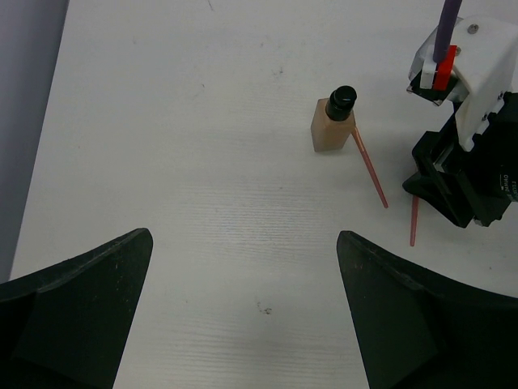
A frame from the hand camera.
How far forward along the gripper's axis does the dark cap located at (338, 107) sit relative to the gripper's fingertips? 15.1 centimeters
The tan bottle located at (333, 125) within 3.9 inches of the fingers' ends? no
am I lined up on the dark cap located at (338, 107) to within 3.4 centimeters no
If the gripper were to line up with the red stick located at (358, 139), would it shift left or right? right
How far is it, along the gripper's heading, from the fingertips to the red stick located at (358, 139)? 19.4 centimeters
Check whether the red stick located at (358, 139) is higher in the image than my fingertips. yes
